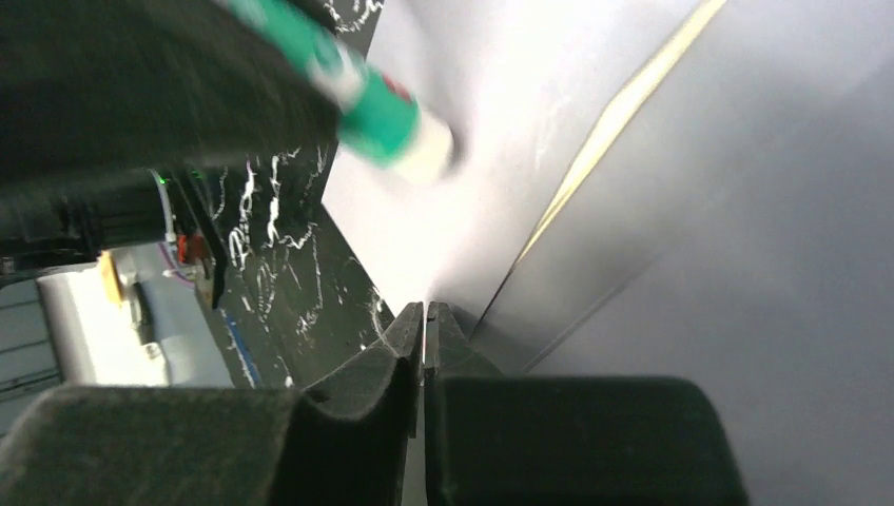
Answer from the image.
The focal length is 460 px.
What's the sideways correction so the jaws line up with the letter near <622, 105>, in cm? Use a full sentence. -> The left/right displacement of the letter near <622, 105> relative to the tool tip is 4.4 cm to the right.
